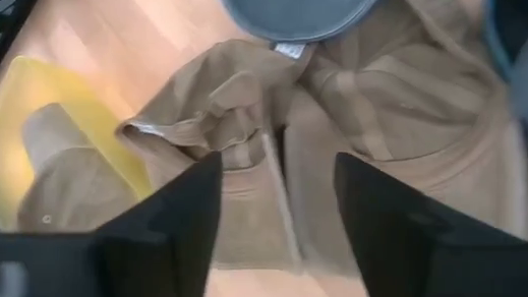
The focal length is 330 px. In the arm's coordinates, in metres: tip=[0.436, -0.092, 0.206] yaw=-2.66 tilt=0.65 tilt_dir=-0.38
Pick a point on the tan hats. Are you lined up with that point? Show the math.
Tan hats: at (352, 138)
Spot straight below the gripper: (364, 160)
Gap right in the image ~ -0.009 m
Gap up in the image ~ 0.019 m
Image right, in the arm's axes = (cos(yaw), sin(yaw)) = (cos(-2.66), sin(-2.66)) = (-0.886, -0.463)
Image up, in the arm's axes = (-sin(yaw), cos(yaw)) = (0.463, -0.886)
Move = gap right * image right + gap up * image up = -0.009 * (-0.886, -0.463) + 0.019 * (0.463, -0.886) = (0.017, -0.013) m
Goal = tip + move = (0.436, -0.092) + (0.017, -0.013) = (0.453, -0.105) m
Length of the move = sqrt(0.017**2 + (-0.013)**2) = 0.021 m
Lined up (within 0.02 m)? 0.021 >= 0.02, so no
